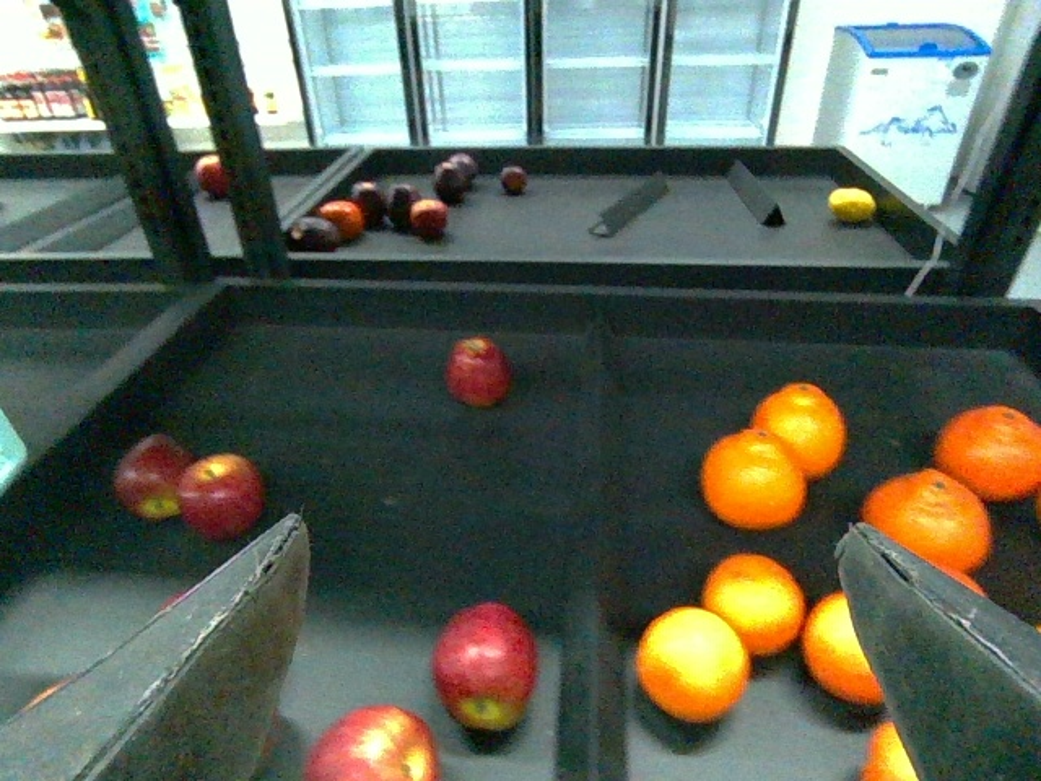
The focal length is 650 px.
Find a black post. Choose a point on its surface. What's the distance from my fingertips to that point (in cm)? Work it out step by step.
Where the fingertips would meet: at (572, 544), depth: about 10.0 cm
Black post: at (103, 28), depth: about 83.5 cm
Ahead = object depth - fingertip depth = 83.5 - 10.0 = 73.5 cm
Right of the fingertips: about -55.1 cm
Down from the fingertips: about -50.4 cm
Total distance = sqrt(ahead^2 + right^2 + down^2) = sqrt(73.5^2 + (-55.1)^2 + (-50.4)^2) = 104.8 cm
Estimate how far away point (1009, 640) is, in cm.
7.3
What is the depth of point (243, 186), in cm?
100.4
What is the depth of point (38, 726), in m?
0.061
